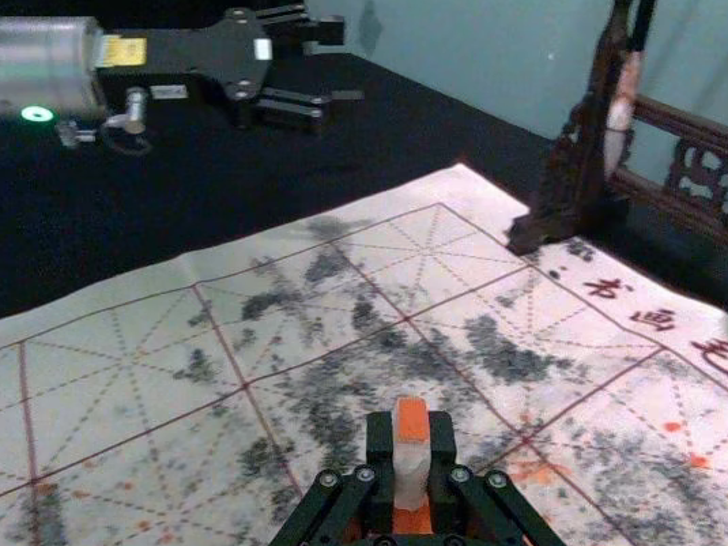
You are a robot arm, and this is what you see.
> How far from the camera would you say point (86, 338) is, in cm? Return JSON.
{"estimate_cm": 31.2}
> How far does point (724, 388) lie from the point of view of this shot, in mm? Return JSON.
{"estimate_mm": 255}
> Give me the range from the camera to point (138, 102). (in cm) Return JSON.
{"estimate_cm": 29.4}
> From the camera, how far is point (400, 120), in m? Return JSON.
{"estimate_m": 0.562}
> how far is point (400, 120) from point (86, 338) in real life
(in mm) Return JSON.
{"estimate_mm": 376}
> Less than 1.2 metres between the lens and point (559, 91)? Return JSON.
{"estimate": true}
